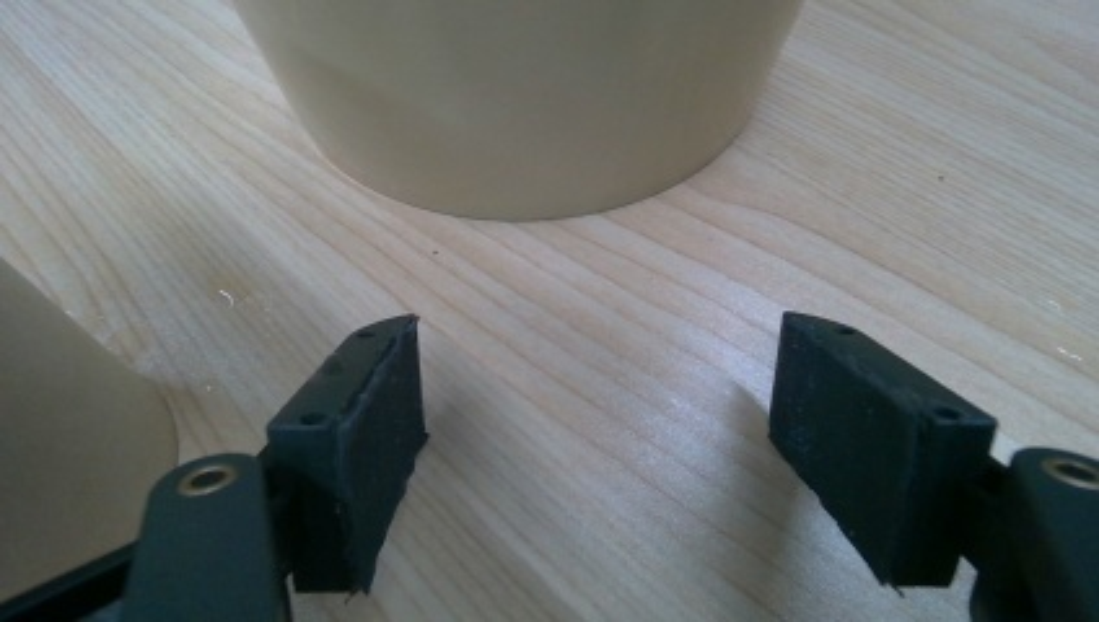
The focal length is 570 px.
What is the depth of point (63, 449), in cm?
7.8
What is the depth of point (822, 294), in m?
0.121
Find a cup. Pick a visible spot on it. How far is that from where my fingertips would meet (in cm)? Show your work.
Where the fingertips would meet: pixel (593, 343), depth ~ 11.2 cm
Cup: pixel (501, 110), depth ~ 10.4 cm
Forward = object depth - fingertip depth = 10.4 - 11.2 = -0.8 cm
Right of the fingertips ~ -1.7 cm
Down from the fingertips ~ -4.3 cm
Total distance = sqrt(forward**2 + right**2 + down**2) = sqrt((-0.8)**2 + (-1.7)**2 + (-4.3)**2) = 4.7 cm
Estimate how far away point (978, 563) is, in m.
0.063
